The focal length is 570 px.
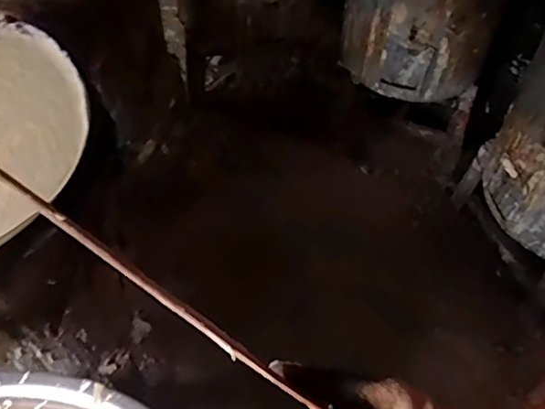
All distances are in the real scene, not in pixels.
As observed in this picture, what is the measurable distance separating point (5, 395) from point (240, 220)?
103.5 centimetres

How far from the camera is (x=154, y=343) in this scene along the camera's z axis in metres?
1.367

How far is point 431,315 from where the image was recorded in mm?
1546

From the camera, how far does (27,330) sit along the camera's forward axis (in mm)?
808

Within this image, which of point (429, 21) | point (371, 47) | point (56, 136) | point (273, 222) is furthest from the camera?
point (273, 222)

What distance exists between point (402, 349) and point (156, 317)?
2.090 ft

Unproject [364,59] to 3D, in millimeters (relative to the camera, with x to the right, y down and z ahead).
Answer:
(238, -375, 1441)

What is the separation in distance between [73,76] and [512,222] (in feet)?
3.113

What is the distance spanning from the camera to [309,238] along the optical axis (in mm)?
1619

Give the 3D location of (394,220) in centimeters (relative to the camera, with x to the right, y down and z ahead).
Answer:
(35.9, 4.6, 166.1)

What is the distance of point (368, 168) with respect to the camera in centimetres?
175.5

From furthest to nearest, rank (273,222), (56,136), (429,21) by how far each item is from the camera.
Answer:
1. (273,222)
2. (429,21)
3. (56,136)

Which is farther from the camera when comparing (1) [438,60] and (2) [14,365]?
(1) [438,60]

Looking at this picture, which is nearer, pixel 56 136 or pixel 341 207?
pixel 56 136

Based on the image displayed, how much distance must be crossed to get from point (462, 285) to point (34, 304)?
3.822 feet

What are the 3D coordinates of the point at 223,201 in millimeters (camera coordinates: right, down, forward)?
(-135, -10, 1607)

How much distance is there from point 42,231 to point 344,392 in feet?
1.312

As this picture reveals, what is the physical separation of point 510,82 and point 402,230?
50.3 cm

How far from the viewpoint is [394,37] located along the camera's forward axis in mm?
1329

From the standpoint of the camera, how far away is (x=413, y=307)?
61.20 inches

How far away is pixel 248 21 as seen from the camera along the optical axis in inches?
56.57

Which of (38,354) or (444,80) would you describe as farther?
(444,80)

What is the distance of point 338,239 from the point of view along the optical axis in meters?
1.626
